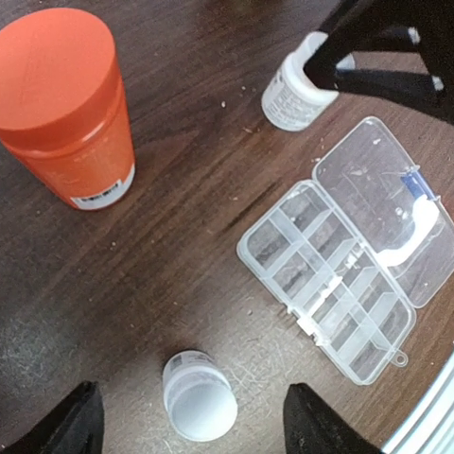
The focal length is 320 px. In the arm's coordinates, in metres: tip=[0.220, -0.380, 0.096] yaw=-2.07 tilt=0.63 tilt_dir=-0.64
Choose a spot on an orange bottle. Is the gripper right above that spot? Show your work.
Orange bottle: pixel (46, 85)
Spot straight below the gripper: (185, 375)
Gap right in the image ≈ -0.049 m
Gap up in the image ≈ 0.094 m
Image right, in the arm's axes = (cos(yaw), sin(yaw)) = (cos(-2.07), sin(-2.07)) = (-0.479, -0.878)
Image up, in the arm's axes = (-sin(yaw), cos(yaw)) = (0.878, -0.479)
Move = gap right × image right + gap up × image up = -0.049 × (-0.479, -0.878) + 0.094 × (0.878, -0.479) = (0.106, -0.002) m
Target = tip + move = (0.220, -0.380) + (0.106, -0.002) = (0.326, -0.382) m
Length of the move = √(0.106² + (-0.002)²) = 0.106 m
Lined up (within 0.02 m)? 0.106 ≥ 0.02, so no
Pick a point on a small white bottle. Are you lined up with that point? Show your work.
Small white bottle: pixel (292, 101)
Spot straight below the gripper: (185, 375)
Gap right in the image ≈ 0.056 m
Gap up in the image ≈ 0.136 m
Image right, in the arm's axes = (cos(yaw), sin(yaw)) = (cos(-2.07), sin(-2.07)) = (-0.479, -0.878)
Image up, in the arm's axes = (-sin(yaw), cos(yaw)) = (0.878, -0.479)
Move = gap right × image right + gap up × image up = 0.056 × (-0.479, -0.878) + 0.136 × (0.878, -0.479) = (0.093, -0.114) m
Target = tip + move = (0.220, -0.380) + (0.093, -0.114) = (0.313, -0.494) m
Length of the move = √(0.093² + (-0.114)²) = 0.147 m
Lined up (within 0.02 m)? 0.147 ≥ 0.02, so no
